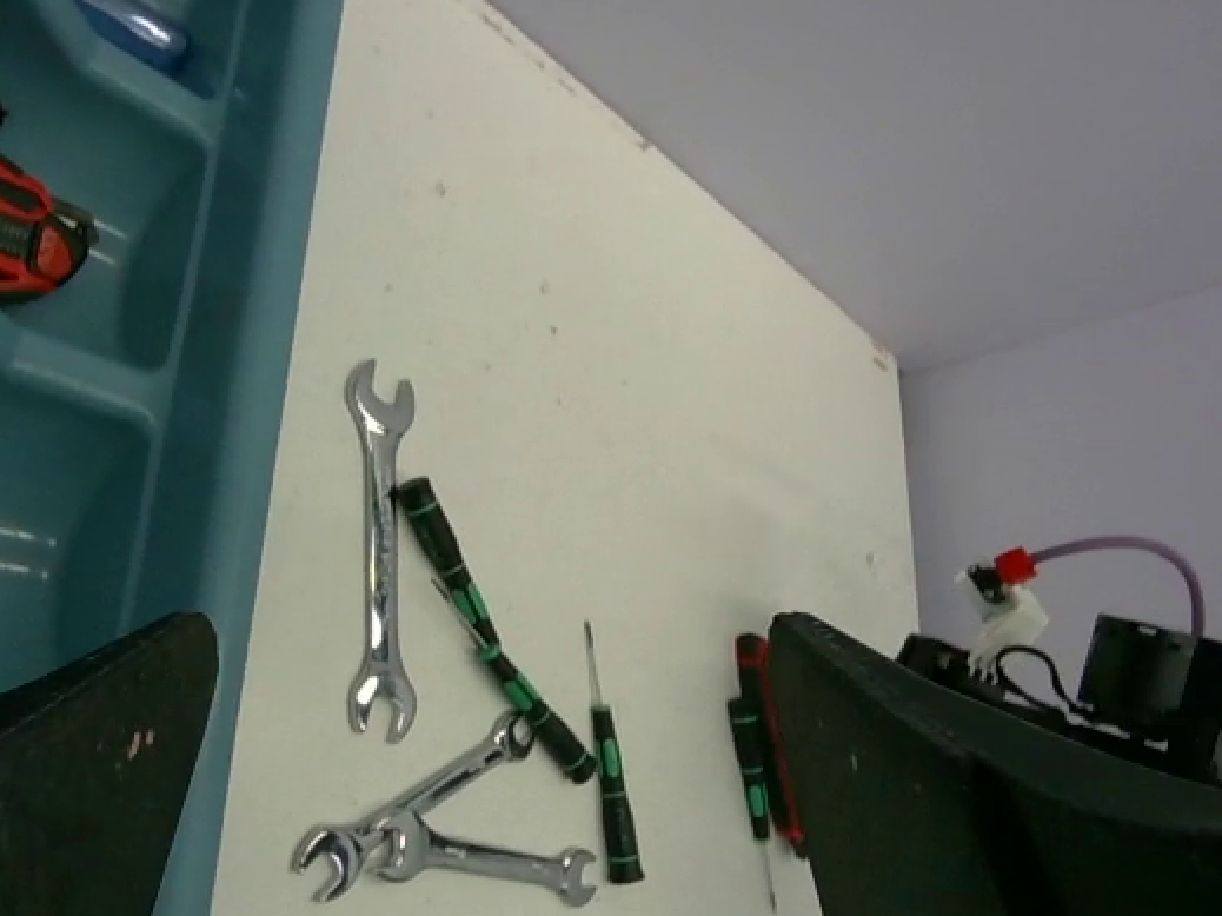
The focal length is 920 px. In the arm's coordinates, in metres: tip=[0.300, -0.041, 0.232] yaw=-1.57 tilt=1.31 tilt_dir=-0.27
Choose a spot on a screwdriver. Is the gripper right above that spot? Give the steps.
Screwdriver: pixel (625, 867)
Going straight down, the gripper lands at: (6, 730)
Error right in the image ≈ 0.318 m
Error up in the image ≈ -0.052 m
Image right, in the arm's axes = (cos(yaw), sin(yaw)) = (cos(-1.57), sin(-1.57)) = (0.001, -1.000)
Image up, in the arm's axes = (-sin(yaw), cos(yaw)) = (1.000, 0.001)
Move = error right × image right + error up × image up = 0.318 × (0.001, -1.000) + (-0.052) × (1.000, 0.001) = (-0.052, -0.318) m
Target = tip + move = (0.300, -0.041) + (-0.052, -0.318) = (0.248, -0.359) m
Distance to move = √((-0.052)² + (-0.318)²) = 0.322 m
Lined up (within 0.02 m)? 0.322 ≥ 0.02, so no
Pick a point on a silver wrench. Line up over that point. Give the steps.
Silver wrench: pixel (354, 844)
Going straight down, the gripper lands at: (6, 730)
Error right in the image ≈ 0.145 m
Error up in the image ≈ -0.037 m
Image right, in the arm's axes = (cos(yaw), sin(yaw)) = (cos(-1.57), sin(-1.57)) = (0.001, -1.000)
Image up, in the arm's axes = (-sin(yaw), cos(yaw)) = (1.000, 0.001)
Move = error right × image right + error up × image up = 0.145 × (0.001, -1.000) + (-0.037) × (1.000, 0.001) = (-0.037, -0.145) m
Target = tip + move = (0.300, -0.041) + (-0.037, -0.145) = (0.263, -0.186) m
Distance to move = √((-0.037)² + (-0.145)²) = 0.150 m
Lined up to begin with (within 0.02 m)? 0.150 ≥ 0.02, so no
